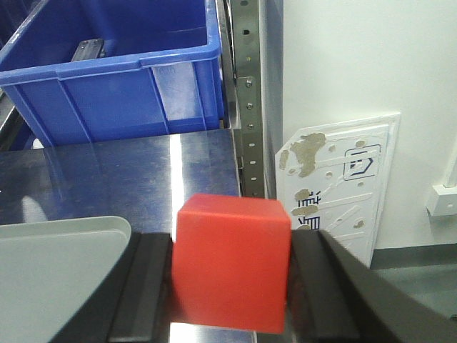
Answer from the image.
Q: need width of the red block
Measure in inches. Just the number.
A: 1.3
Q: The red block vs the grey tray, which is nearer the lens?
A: red block
